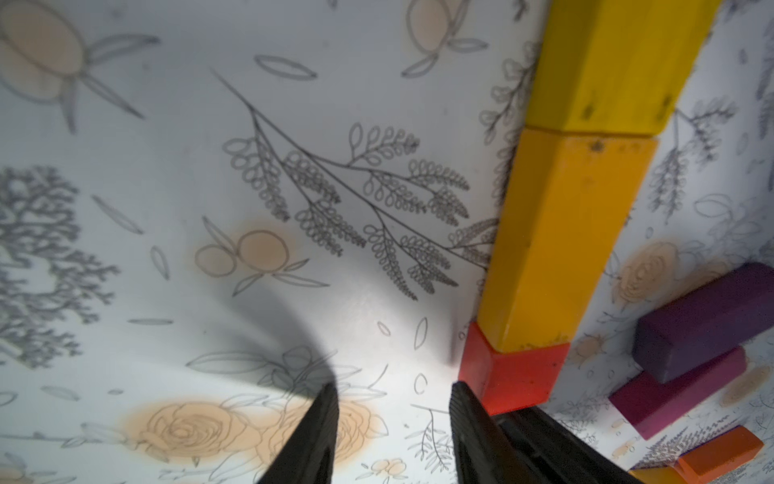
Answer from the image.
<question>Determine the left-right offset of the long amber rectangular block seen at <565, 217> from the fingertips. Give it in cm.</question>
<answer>4.2 centimeters right</answer>
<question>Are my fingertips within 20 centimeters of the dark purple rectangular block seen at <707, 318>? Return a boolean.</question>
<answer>true</answer>
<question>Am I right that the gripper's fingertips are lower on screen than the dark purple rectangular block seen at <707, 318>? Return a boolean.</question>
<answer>true</answer>
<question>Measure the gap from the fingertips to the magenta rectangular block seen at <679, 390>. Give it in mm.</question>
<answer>145 millimeters</answer>
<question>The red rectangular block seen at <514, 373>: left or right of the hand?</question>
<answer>right</answer>
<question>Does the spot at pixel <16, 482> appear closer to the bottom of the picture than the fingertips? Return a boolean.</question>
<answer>true</answer>
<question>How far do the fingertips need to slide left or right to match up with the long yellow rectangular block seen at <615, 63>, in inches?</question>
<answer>1.7 inches right</answer>
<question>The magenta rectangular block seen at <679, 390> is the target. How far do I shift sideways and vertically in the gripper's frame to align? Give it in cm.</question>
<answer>14.0 centimeters right and 3.2 centimeters down</answer>
